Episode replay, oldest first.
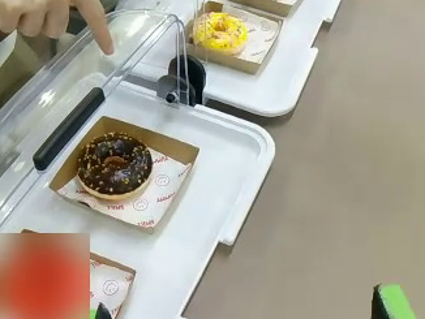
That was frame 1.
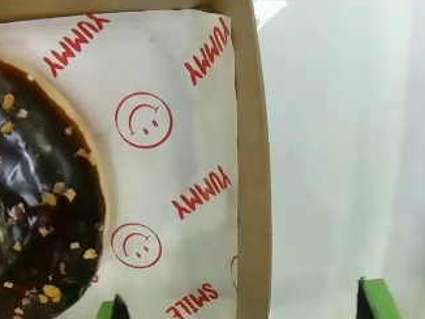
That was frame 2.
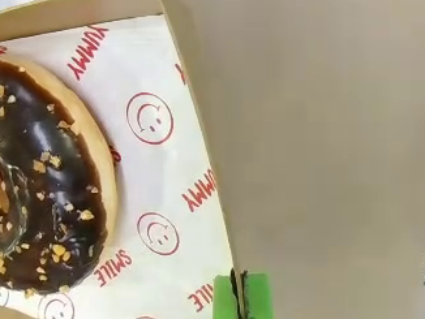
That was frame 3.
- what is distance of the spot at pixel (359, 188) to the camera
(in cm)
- roughly 47.3 cm
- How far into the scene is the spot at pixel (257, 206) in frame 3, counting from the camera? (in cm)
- roughly 48.5 cm
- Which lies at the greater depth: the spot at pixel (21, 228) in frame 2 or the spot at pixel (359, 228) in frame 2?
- the spot at pixel (359, 228) in frame 2
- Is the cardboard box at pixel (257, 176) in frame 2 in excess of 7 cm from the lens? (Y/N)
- Y
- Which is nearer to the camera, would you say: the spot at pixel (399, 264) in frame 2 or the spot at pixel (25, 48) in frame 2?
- the spot at pixel (25, 48) in frame 2
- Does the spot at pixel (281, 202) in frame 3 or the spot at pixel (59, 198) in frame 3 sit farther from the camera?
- the spot at pixel (281, 202) in frame 3
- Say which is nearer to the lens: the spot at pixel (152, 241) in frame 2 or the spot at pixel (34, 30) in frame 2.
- the spot at pixel (34, 30) in frame 2
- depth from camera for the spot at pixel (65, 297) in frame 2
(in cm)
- roughly 13.3 cm
